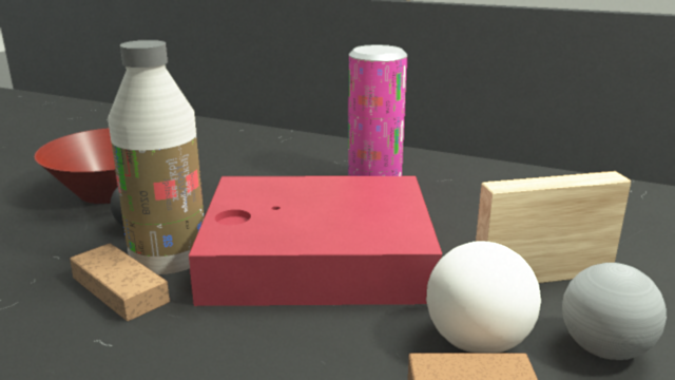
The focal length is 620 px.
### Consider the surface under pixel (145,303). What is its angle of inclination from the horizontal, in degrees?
90

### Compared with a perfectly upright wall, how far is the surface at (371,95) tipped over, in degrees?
0

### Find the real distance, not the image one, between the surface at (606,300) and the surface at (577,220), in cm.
9.9

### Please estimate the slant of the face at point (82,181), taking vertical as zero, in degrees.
35

